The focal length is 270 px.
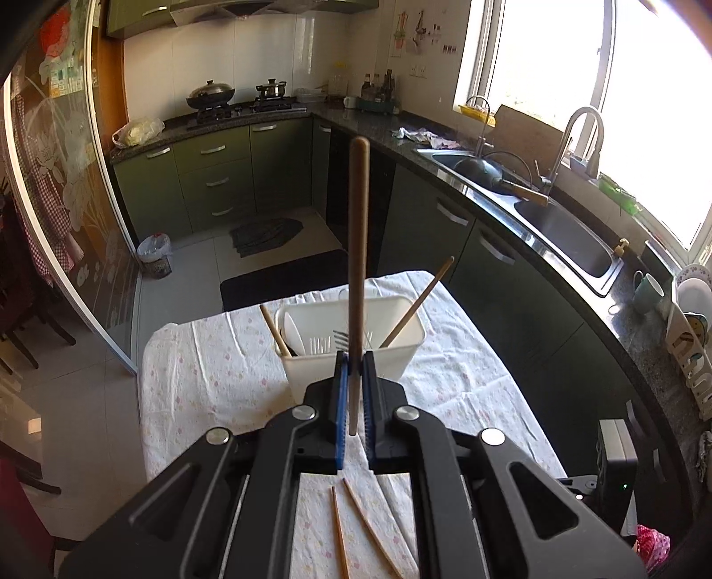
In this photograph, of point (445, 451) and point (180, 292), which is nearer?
point (445, 451)

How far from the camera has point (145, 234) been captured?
4.623 feet

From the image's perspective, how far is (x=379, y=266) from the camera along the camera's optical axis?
1.31m

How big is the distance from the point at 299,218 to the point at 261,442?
200.0cm

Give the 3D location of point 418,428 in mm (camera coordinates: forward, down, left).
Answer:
(72, 40, -19)

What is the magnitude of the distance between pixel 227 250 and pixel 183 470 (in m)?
1.83

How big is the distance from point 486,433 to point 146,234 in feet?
6.58

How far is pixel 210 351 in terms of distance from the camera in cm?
39.7

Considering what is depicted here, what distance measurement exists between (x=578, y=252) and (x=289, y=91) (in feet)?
7.05

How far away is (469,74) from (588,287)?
1.29 m

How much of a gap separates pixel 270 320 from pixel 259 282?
139.0cm

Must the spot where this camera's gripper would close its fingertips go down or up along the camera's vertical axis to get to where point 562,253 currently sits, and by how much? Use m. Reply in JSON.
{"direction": "up", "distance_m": 0.137}

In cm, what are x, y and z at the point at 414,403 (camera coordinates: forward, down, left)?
(37.3, 16.3, -9.0)

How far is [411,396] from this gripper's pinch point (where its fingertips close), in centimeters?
29.0

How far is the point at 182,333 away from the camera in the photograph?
411 mm

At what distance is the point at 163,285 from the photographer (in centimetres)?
140.9

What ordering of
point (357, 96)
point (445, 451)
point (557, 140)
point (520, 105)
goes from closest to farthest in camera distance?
point (445, 451) → point (557, 140) → point (520, 105) → point (357, 96)

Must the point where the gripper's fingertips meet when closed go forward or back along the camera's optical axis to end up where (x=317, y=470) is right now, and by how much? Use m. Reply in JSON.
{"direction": "back", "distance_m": 0.064}

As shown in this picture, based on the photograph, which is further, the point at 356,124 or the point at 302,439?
the point at 356,124

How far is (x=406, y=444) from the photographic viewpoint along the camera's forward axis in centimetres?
7.2

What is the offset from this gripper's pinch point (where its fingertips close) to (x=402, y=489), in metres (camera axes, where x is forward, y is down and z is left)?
(0.152, 0.219, -0.064)

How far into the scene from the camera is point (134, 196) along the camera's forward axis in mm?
1196

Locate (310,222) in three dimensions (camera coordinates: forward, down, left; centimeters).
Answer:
(192.5, -50.9, 31.1)

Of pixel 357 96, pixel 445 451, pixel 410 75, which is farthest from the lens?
pixel 357 96

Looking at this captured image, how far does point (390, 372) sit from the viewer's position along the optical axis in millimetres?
299

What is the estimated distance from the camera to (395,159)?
0.92 m

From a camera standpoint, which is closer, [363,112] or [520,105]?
[520,105]
